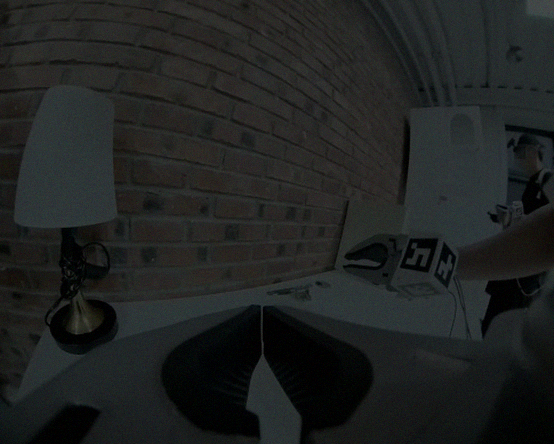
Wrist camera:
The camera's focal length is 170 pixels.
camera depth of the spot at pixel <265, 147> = 43.8 cm
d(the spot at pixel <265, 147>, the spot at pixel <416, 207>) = 129.0 cm
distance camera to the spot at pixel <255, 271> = 50.3 cm
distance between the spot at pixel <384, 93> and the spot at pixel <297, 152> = 96.0 cm
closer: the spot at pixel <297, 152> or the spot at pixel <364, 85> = The spot at pixel <297, 152>
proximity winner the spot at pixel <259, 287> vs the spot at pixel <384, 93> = The spot at pixel <259, 287>
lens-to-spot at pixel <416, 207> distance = 112.9 cm
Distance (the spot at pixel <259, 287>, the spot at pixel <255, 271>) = 5.3 cm
